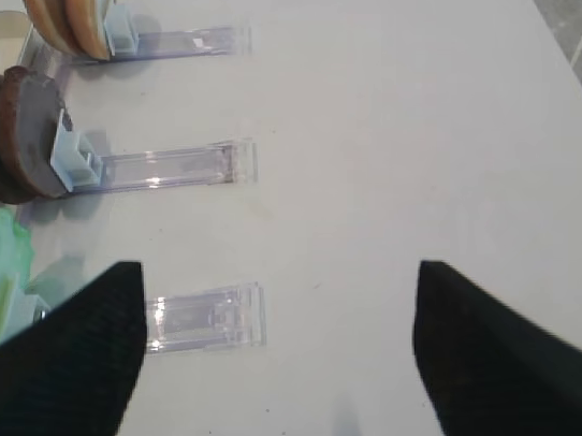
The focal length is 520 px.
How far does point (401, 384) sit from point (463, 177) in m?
0.161

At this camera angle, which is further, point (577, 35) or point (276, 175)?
point (577, 35)

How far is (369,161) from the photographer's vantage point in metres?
0.400

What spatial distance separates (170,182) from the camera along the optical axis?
0.396m

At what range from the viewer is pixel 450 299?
0.101 m

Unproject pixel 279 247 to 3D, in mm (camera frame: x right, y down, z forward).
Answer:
(-8, 20, 363)

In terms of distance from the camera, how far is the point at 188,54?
1.556 ft

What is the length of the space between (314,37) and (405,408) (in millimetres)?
331

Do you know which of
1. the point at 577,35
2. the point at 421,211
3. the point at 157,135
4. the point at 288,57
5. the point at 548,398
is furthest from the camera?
the point at 577,35

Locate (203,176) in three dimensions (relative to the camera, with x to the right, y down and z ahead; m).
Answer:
(-0.067, -0.032, 0.398)

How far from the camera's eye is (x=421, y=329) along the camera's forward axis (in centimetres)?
11.9

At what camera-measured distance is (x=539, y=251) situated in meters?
0.355

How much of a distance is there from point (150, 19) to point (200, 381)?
35.6 cm

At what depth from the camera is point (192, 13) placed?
0.507m

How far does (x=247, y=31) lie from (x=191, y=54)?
0.193ft

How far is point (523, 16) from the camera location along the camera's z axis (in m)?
0.484

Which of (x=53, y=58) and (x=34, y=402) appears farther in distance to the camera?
(x=53, y=58)

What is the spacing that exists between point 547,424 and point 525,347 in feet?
0.050

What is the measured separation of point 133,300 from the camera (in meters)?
0.112

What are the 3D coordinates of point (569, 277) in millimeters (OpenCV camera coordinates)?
(178, 38, 344)

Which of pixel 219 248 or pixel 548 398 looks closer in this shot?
pixel 548 398

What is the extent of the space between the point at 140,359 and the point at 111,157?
1.050 ft

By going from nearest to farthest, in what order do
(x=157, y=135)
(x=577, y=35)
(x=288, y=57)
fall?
(x=157, y=135), (x=288, y=57), (x=577, y=35)
